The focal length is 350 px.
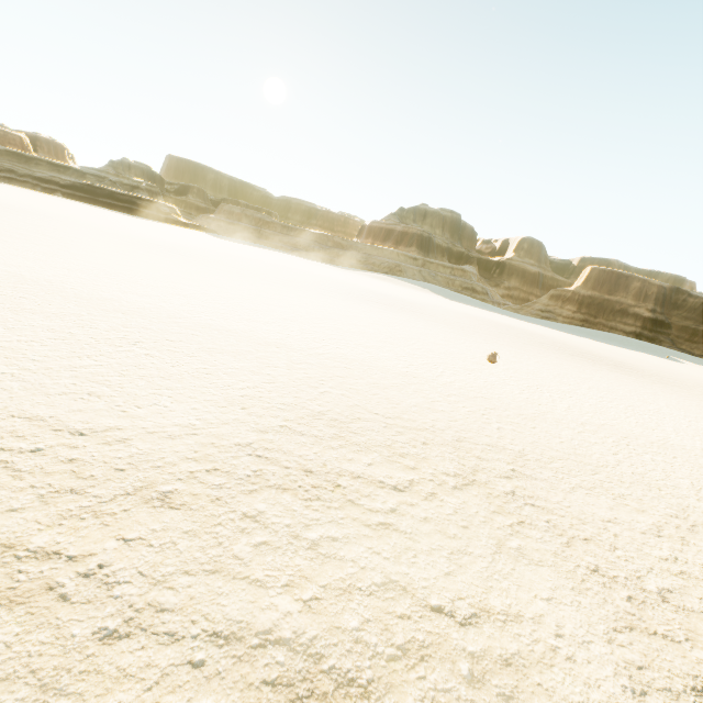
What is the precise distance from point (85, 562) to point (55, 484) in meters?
0.99

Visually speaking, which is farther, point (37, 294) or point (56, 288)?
point (56, 288)

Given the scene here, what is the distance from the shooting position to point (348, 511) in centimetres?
375

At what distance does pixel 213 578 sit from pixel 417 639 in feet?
5.22

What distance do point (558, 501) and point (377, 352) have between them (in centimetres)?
689

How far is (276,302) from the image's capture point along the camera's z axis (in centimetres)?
1560

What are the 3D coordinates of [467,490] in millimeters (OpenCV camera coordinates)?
(1554, 1864, 4715)

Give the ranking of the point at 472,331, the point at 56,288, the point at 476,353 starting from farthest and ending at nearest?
the point at 472,331 > the point at 476,353 > the point at 56,288

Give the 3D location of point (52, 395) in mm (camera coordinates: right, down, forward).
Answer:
(-3785, 563, 4445)

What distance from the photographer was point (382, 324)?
17141mm

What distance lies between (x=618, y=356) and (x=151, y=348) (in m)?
42.9

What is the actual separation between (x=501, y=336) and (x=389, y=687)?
26086mm

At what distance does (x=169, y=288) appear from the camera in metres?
12.8

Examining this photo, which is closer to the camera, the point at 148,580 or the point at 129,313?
the point at 148,580

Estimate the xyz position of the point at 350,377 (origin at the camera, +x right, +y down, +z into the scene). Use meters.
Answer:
(-0.01, 0.60, 8.11)

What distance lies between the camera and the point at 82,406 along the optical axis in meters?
4.38

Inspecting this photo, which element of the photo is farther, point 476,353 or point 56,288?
point 476,353

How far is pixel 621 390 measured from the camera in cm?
1578

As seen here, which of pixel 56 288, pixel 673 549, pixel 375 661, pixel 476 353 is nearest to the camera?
pixel 375 661

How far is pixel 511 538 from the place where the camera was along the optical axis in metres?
3.97

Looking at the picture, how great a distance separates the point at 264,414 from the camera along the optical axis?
211 inches

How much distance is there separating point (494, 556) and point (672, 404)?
1738 cm

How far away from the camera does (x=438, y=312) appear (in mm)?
33188
